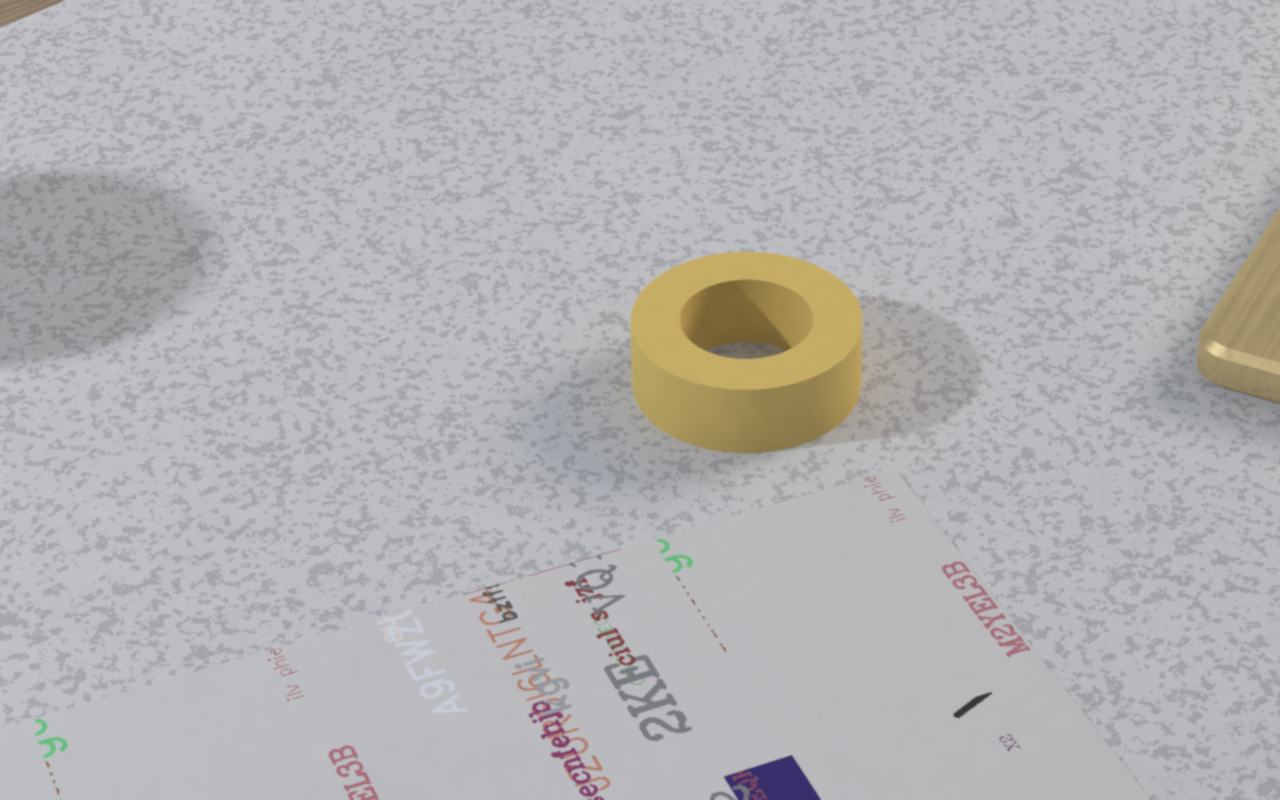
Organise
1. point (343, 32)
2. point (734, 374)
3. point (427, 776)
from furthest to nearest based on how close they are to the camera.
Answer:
point (343, 32) → point (734, 374) → point (427, 776)

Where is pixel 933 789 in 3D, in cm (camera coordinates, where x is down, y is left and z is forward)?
(8.1, -6.1, 64.1)

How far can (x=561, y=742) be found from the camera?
65.4 cm

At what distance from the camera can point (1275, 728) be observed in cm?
65.3

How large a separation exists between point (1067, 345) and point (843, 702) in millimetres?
140

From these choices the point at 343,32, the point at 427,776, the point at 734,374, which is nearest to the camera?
the point at 427,776

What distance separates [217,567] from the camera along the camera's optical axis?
2.303 ft

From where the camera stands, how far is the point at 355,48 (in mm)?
878

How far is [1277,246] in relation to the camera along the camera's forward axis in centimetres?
77.0

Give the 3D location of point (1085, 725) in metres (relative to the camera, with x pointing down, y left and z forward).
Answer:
(0.069, -0.094, 0.655)

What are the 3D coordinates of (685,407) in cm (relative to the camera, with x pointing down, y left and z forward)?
(0.2, -1.1, 72.7)

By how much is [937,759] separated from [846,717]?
2.3 cm

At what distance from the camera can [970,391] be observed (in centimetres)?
74.7

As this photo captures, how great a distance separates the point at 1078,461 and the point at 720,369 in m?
0.09

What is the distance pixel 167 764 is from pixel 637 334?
15.9 cm

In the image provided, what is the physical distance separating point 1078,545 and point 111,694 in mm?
218

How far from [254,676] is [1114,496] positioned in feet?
0.66

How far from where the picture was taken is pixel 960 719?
2.156 feet

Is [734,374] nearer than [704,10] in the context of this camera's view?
Yes

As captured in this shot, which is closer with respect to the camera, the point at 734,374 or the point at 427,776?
the point at 427,776

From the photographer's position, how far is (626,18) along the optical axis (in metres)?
0.89

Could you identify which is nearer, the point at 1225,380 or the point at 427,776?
the point at 427,776

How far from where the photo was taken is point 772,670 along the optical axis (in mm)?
670
